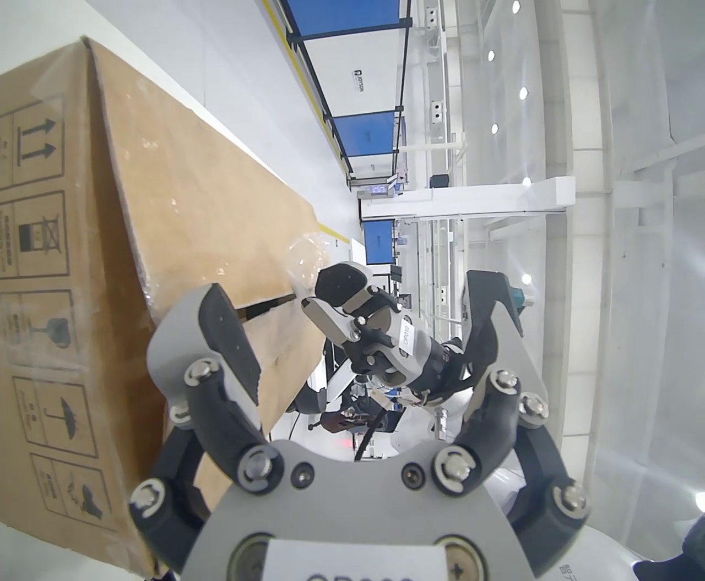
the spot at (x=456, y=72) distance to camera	257 in.
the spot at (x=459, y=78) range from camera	257 in.
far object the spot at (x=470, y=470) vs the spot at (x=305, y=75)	The spot at (x=305, y=75).
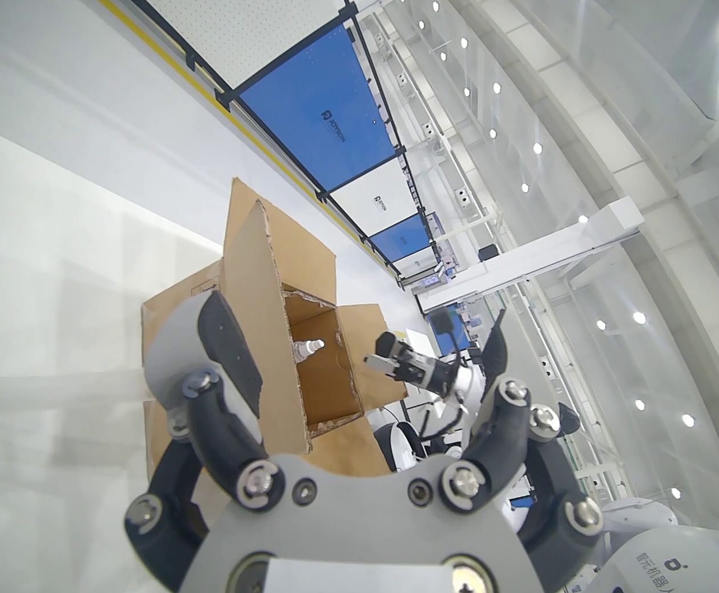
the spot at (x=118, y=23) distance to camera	52 in.
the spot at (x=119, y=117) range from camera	45 in.
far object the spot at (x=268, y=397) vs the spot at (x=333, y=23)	The spot at (x=333, y=23).
